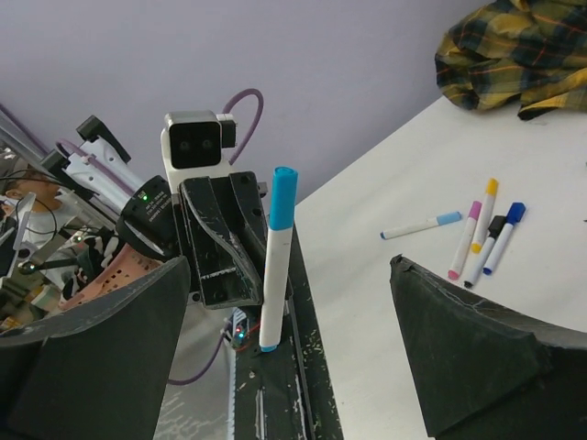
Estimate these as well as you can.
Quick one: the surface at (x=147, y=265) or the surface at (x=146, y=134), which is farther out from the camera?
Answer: the surface at (x=147, y=265)
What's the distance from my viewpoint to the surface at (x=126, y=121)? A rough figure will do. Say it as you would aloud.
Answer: twenty-nine inches
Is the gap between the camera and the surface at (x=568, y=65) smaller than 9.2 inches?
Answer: no
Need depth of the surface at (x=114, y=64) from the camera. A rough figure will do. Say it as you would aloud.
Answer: twenty-seven inches
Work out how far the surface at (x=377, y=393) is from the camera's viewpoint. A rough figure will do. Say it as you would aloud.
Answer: sixteen inches
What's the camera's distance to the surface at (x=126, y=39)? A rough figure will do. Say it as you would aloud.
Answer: twenty-six inches
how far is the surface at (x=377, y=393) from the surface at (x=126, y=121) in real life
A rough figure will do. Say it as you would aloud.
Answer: twenty-seven inches
